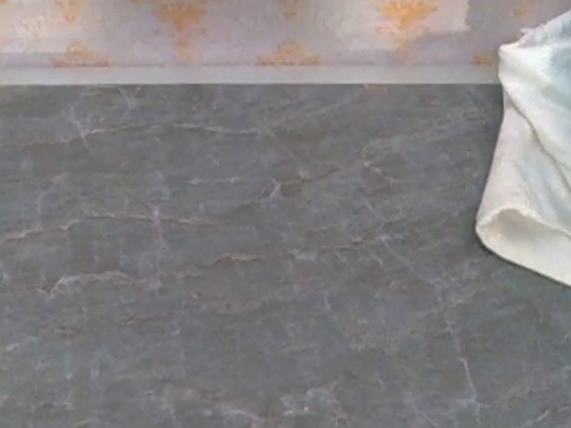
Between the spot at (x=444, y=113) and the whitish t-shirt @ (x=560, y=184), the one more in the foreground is the whitish t-shirt @ (x=560, y=184).
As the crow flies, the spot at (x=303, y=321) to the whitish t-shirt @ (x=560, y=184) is 15 centimetres.
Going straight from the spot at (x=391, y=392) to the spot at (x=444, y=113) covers 19 centimetres.
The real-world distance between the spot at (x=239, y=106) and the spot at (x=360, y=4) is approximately 10 centimetres.
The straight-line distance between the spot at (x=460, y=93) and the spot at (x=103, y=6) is 23 centimetres.
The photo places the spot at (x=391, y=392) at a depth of 32 centimetres.
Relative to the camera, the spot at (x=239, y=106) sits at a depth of 44 centimetres.
